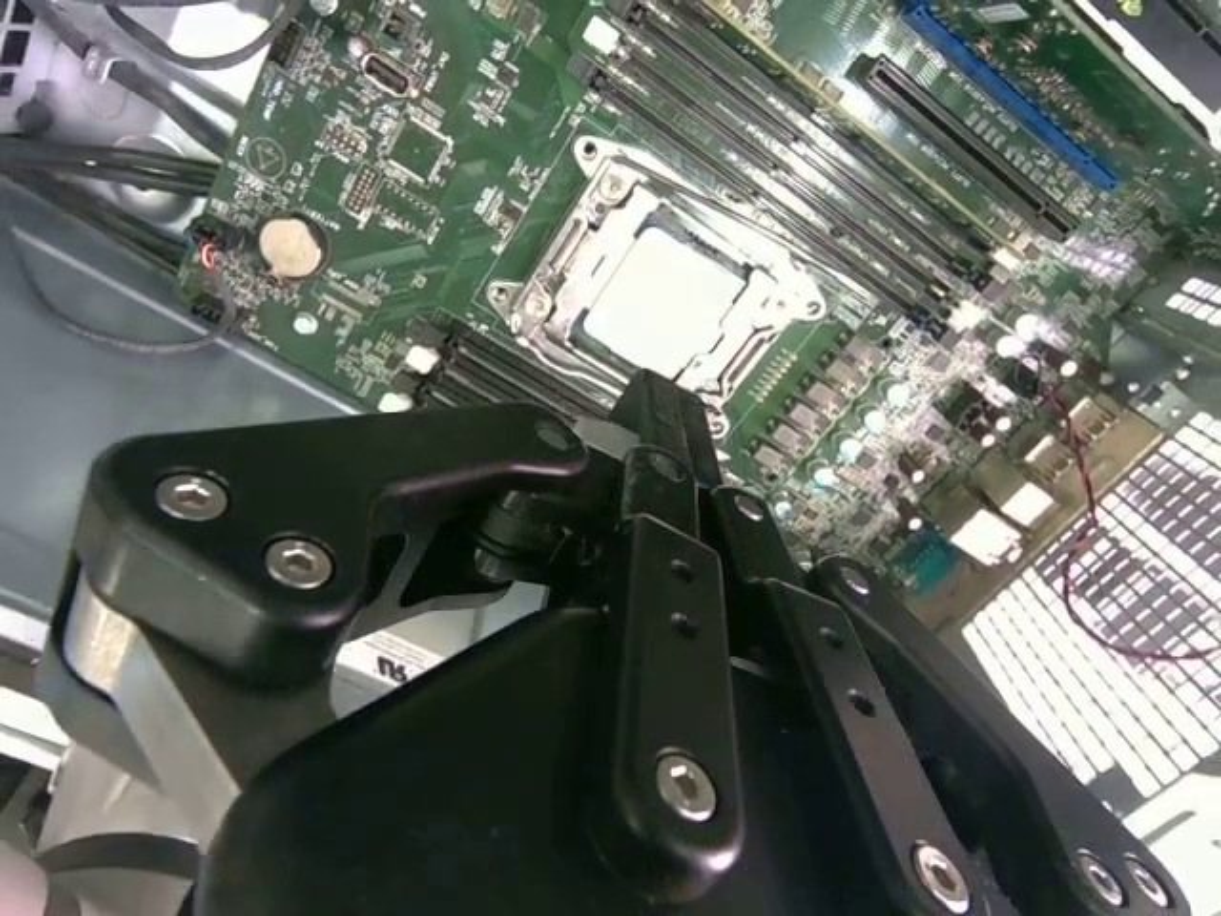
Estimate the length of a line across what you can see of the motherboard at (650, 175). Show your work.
True size ≈ 30.4 cm
Edge pixels: (271, 48), (1108, 329)
Apparent size = sqrt((1108 - 271)^2 + (329 - 48)^2) = 883 px
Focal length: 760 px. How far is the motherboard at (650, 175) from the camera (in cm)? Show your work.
Depth = focal length * true size / apparent size = 760 * 30.4 / 883 = 26.2 cm
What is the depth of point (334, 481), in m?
0.082
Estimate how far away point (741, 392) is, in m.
0.286
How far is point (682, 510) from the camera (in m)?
0.113
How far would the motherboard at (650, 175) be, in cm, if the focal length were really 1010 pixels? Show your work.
Depth = focal length * true size / apparent size = 1010 * 30.4 / 883 = 34.8 cm
